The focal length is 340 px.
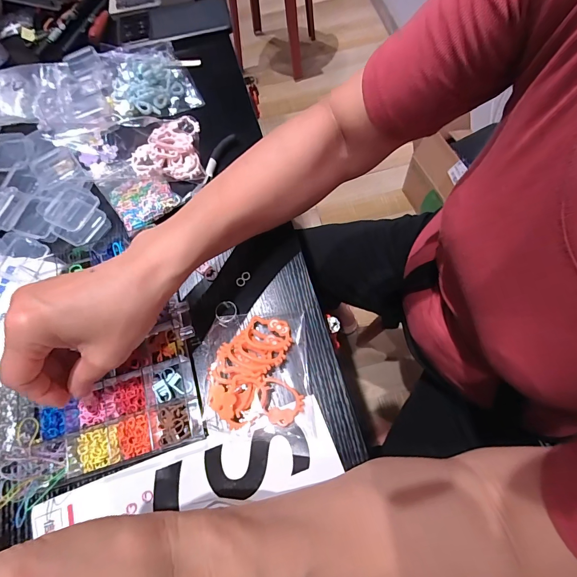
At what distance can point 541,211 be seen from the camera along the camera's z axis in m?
0.228

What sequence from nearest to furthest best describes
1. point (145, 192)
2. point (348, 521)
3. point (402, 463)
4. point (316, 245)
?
1. point (348, 521)
2. point (402, 463)
3. point (145, 192)
4. point (316, 245)

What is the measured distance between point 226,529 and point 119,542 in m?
0.049

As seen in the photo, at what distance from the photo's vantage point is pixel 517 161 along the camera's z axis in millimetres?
240

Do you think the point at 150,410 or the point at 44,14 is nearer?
the point at 150,410

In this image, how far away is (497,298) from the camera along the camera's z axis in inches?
10.79

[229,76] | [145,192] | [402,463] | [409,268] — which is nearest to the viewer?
[402,463]

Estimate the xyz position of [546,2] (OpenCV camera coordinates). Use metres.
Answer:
(0.142, -0.158, 0.189)

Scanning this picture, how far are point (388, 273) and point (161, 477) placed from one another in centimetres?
44.1

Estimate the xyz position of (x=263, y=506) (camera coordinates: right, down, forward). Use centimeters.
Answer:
(-1.4, 12.7, 19.9)

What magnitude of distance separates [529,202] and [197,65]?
1.426ft

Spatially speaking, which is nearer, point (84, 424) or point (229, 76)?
point (84, 424)

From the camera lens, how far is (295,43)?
1.293m

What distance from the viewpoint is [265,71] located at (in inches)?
57.13

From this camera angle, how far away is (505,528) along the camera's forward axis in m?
0.219

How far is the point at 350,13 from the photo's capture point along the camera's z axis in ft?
4.967

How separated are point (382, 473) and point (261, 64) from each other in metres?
1.652

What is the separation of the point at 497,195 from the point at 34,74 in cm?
53.3

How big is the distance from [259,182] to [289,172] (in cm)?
2.8

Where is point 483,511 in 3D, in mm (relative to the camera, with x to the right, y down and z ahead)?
(128, 147, 225)

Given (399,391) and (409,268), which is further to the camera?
(399,391)

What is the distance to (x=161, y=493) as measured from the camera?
27.2 cm

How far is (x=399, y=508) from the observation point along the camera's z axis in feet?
0.697
